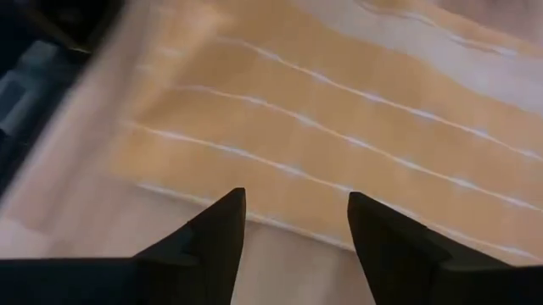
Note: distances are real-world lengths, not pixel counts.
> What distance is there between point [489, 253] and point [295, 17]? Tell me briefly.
From point [489, 253] to point [295, 17] it is 0.194 m.
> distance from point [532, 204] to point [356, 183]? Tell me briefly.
The straight-line distance between point [532, 204] and point [356, 183] is 0.112 m.
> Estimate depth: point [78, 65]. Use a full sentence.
From the look of it, point [78, 65] is 0.174 m from the camera.
